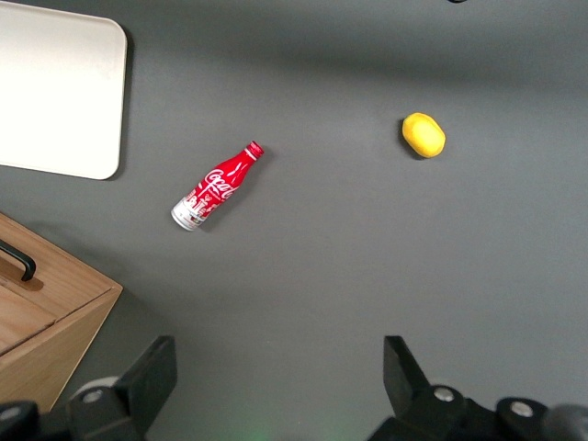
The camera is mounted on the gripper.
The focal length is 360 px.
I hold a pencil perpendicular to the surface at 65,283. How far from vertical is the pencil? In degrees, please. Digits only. 90
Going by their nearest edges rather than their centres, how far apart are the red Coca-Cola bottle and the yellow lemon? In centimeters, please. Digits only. 23.6
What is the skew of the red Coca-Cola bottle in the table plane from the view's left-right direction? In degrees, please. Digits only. 42
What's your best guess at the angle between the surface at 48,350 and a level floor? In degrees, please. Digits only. 88
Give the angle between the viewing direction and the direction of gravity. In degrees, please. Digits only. 10
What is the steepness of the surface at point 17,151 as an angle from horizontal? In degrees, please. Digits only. 0
